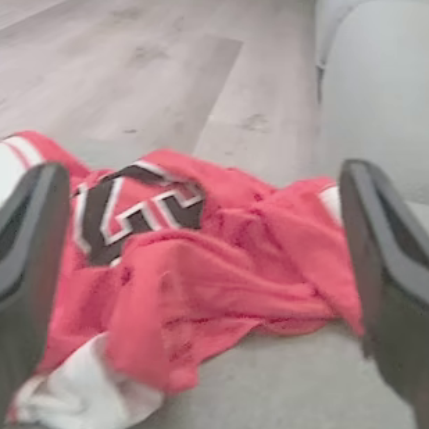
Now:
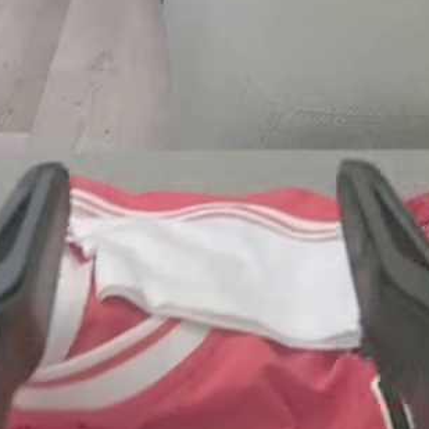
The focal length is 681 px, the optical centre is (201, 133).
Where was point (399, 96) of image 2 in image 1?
out of view
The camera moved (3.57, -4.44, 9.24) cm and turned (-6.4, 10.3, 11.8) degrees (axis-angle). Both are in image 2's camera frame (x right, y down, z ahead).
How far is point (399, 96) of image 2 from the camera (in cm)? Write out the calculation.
In image 1: out of view, so can't triangulate
Depth by eye ≈ 60.5 cm
